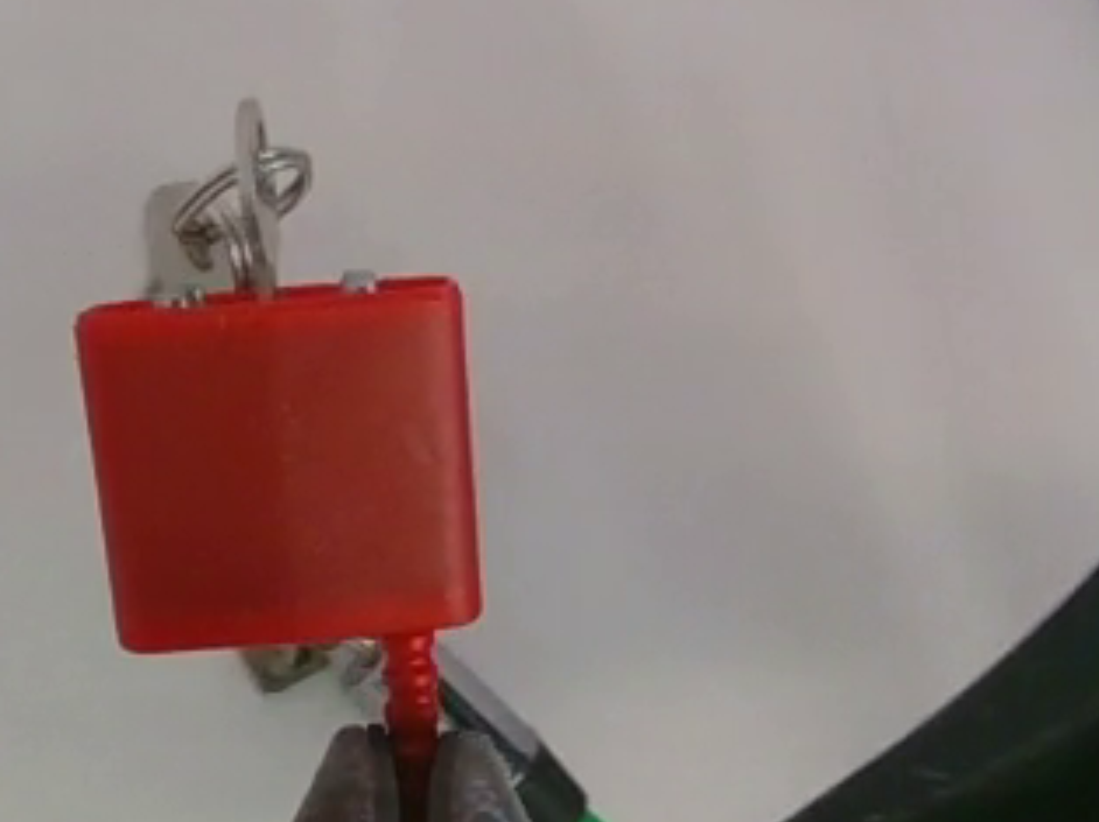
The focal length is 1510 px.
the red lock near (281,407), width
A: 6.6 cm B: 3.2 cm

B: 3.2 cm

the depth at the red lock near (281,407)?
A: 12.9 cm B: 4.7 cm C: 7.8 cm D: 21.2 cm

A: 12.9 cm

